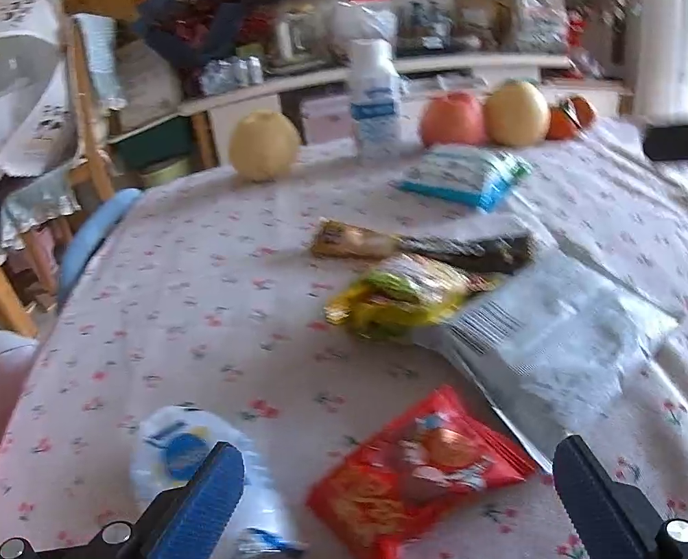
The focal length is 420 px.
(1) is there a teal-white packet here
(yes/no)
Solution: Yes.
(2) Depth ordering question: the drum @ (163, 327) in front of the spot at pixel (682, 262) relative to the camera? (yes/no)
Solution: Drum not visible.
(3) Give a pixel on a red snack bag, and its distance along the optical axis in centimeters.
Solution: (418, 486), 12.7 cm
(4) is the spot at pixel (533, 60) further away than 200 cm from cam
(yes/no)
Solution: No.
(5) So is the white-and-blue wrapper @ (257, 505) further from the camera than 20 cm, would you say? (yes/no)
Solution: No.
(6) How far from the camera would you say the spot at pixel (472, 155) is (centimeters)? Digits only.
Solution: 33.2
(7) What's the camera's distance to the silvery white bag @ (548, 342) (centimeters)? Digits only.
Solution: 17.3
